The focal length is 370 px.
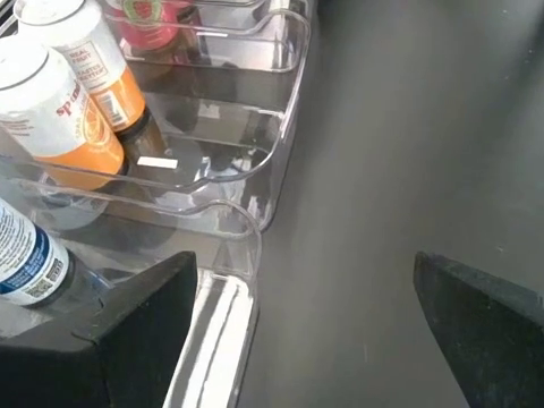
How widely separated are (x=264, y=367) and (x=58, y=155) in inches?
8.81

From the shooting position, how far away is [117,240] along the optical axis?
311 millimetres

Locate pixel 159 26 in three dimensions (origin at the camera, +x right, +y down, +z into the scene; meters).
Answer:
(-0.128, -0.201, 0.418)

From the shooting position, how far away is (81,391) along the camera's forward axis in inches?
2.22

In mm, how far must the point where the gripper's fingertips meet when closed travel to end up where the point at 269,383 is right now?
180

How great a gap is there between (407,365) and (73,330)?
0.25 metres

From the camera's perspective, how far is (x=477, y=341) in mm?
77

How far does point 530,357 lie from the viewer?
0.208 feet

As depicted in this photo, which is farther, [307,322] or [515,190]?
[515,190]

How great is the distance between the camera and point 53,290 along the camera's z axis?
0.919 ft

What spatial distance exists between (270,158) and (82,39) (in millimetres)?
177

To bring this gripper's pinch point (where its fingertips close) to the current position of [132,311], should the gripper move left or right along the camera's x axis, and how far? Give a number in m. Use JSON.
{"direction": "left", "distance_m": 0.038}

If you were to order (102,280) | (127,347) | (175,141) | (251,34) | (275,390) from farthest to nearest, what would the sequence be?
(251,34)
(175,141)
(102,280)
(275,390)
(127,347)

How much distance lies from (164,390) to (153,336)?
1.8cm

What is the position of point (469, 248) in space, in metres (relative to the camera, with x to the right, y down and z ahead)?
(0.160, 0.036, 0.294)

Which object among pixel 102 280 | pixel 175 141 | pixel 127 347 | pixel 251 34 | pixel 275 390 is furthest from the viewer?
pixel 251 34

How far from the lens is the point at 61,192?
325mm

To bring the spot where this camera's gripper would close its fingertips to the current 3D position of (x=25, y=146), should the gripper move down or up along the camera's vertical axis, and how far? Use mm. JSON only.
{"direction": "up", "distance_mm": 63}

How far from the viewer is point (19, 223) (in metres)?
0.25

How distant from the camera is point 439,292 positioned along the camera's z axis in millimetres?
92

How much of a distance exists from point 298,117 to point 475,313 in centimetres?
31.4

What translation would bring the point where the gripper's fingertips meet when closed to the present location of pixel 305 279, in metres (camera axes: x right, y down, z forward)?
(0.015, 0.039, 0.180)

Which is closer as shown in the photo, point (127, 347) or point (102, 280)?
point (127, 347)

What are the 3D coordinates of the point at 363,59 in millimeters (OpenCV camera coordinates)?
(102, -162, 410)

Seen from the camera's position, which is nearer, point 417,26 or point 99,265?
point 99,265

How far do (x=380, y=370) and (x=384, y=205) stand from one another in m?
0.13

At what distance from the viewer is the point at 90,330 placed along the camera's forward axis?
63 millimetres
